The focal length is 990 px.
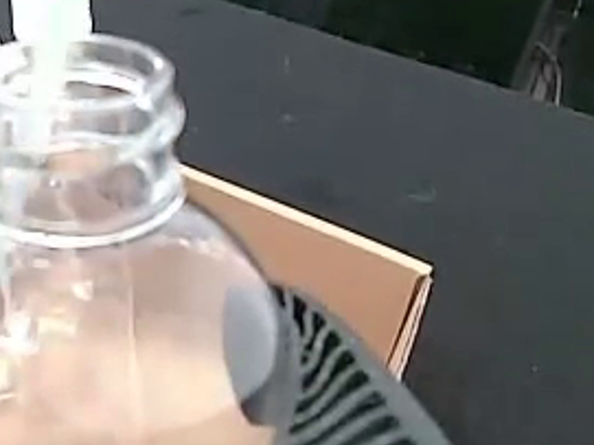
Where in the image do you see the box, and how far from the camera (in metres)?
(329,255), 0.320 metres

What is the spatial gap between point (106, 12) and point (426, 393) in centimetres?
22.9

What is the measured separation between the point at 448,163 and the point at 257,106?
81 mm

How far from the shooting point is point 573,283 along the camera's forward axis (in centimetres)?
38.3

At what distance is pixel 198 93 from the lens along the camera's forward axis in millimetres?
420

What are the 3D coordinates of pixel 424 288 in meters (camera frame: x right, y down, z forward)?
(0.037, 0.019, 0.307)

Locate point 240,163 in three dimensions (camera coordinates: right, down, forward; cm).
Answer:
(-2.2, -2.3, 39.5)

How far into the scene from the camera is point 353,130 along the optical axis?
42.2 centimetres

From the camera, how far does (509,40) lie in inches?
59.84

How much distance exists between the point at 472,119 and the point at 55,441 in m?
0.36

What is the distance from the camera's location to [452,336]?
0.35 meters

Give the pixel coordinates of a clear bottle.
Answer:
[88, 343]

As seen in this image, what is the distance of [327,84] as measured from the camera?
44.2 centimetres

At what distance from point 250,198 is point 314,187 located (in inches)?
2.81

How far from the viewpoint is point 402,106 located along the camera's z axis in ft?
1.44

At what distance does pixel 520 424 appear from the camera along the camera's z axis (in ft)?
1.10
